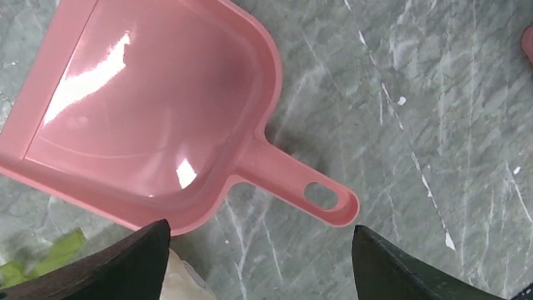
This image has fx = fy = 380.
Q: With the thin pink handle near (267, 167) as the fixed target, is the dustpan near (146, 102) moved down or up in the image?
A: down
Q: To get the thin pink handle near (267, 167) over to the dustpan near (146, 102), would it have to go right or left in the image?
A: left
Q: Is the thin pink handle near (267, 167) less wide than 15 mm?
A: nope
